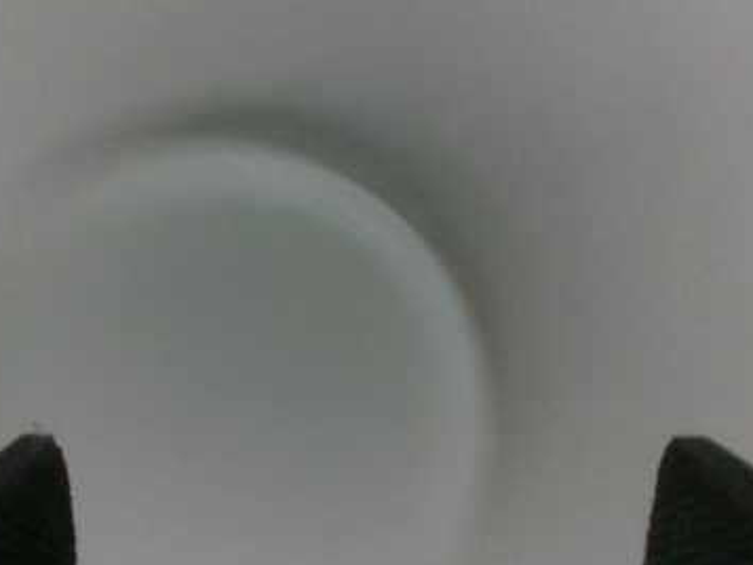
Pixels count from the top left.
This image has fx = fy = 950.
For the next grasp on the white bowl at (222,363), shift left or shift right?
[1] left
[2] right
1
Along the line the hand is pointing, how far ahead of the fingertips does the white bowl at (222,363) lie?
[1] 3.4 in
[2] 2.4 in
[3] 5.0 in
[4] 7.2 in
4
